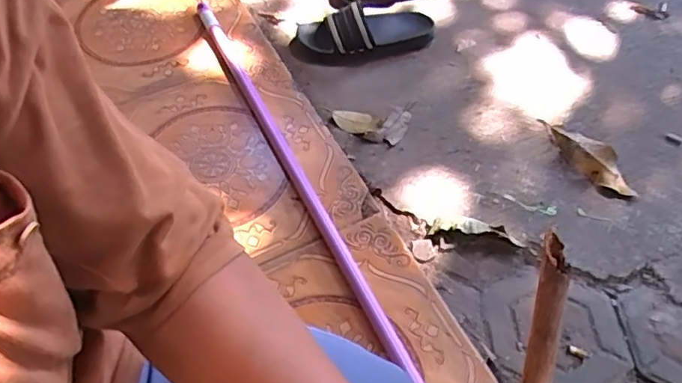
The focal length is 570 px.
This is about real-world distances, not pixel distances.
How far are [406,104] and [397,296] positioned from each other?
0.393 m

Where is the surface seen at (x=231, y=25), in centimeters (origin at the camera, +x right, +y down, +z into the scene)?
(-21.7, -33.1, 113.0)

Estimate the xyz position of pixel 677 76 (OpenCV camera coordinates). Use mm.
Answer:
(639, -218, 1072)

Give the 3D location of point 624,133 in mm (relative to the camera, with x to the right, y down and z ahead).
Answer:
(493, -101, 982)

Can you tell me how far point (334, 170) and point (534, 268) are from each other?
13.70 inches

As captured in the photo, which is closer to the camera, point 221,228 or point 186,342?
point 186,342

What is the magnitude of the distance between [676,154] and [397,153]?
487 mm

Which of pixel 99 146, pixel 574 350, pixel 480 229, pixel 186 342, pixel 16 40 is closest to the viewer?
pixel 16 40

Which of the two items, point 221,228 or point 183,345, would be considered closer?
point 183,345

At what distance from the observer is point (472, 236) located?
0.871 meters

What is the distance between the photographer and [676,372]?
764 millimetres

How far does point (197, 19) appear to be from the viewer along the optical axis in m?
1.122

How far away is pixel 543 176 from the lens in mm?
945

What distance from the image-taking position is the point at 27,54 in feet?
0.829

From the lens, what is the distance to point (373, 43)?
42.28 inches

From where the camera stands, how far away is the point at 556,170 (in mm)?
951

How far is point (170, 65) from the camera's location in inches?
42.05

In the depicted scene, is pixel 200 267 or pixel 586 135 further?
pixel 586 135

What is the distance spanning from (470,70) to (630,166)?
1.090 ft

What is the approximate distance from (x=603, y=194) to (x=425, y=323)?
15.33 inches

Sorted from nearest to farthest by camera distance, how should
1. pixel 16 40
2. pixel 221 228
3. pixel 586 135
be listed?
pixel 16 40 → pixel 221 228 → pixel 586 135

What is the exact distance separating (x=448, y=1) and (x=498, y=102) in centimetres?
29.4

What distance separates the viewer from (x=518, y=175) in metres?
0.945
